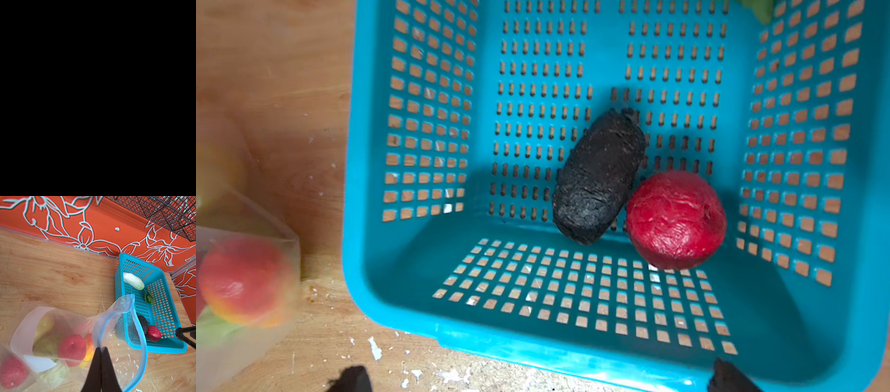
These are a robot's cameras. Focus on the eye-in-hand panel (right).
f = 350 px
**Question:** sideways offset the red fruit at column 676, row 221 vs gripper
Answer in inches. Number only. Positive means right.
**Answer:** +3

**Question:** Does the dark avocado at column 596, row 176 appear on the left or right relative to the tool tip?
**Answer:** right

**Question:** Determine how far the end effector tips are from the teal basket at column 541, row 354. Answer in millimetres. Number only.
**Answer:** 88

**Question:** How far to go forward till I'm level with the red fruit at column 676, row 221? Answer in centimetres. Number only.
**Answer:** 11

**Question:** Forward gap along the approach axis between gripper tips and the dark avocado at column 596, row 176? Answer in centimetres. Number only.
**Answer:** 14

